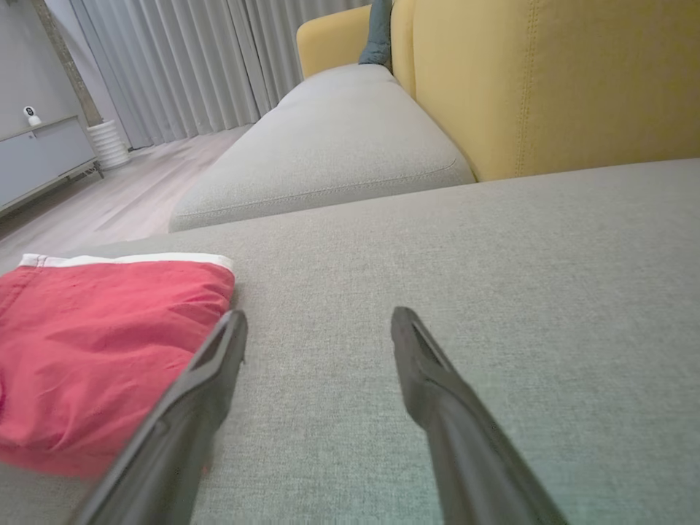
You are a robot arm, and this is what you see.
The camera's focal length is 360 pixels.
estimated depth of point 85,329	7.0 in
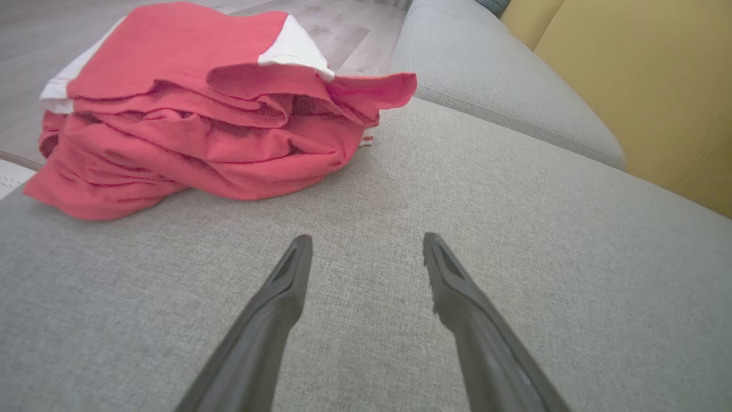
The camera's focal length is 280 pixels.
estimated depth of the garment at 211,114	6.5 in
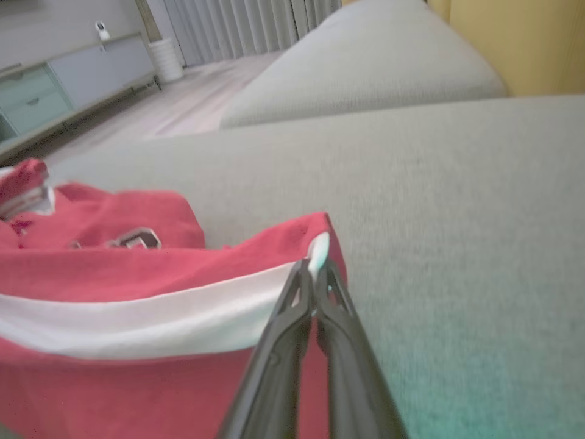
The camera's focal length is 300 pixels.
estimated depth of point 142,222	7.0 in
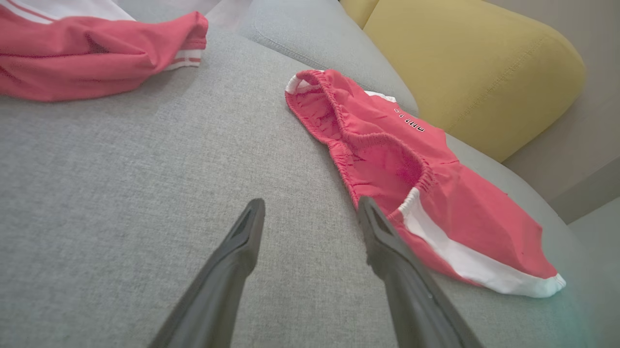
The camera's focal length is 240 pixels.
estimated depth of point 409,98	27.8 in
